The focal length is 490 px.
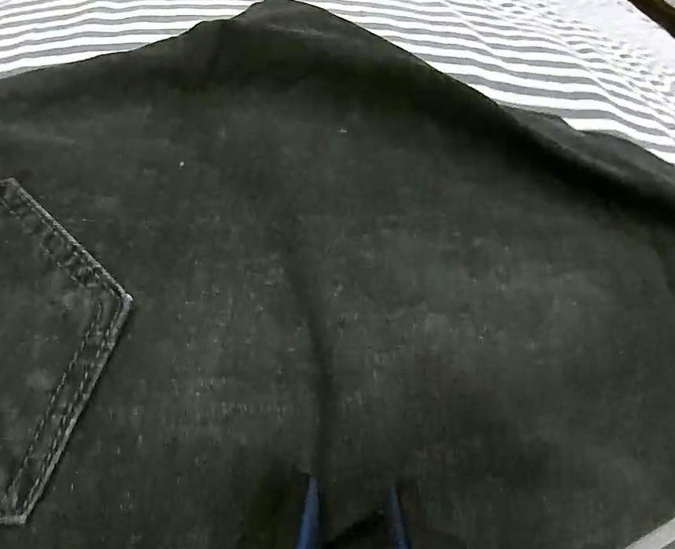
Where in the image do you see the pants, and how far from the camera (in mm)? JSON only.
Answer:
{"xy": [346, 274], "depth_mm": 153}

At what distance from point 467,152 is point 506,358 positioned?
4.03 inches

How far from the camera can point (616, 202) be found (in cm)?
22.2

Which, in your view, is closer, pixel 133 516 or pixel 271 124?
pixel 133 516

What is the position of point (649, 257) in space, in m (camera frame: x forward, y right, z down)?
(0.209, 0.157, -0.015)

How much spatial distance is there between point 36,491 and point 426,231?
0.489ft

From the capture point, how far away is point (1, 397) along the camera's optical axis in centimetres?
10.2

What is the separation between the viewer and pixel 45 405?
105 mm

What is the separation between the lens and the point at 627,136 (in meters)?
0.283

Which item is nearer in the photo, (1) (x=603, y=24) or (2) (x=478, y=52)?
(2) (x=478, y=52)

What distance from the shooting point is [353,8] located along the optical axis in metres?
0.287

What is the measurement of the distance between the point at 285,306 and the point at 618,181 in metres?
0.193

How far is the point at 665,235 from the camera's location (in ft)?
0.738

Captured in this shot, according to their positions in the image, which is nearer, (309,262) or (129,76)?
(309,262)

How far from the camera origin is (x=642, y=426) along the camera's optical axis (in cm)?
15.8

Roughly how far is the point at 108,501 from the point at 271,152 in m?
0.131

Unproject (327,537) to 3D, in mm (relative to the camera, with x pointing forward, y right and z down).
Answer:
(109, -3, 66)

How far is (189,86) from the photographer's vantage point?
192mm
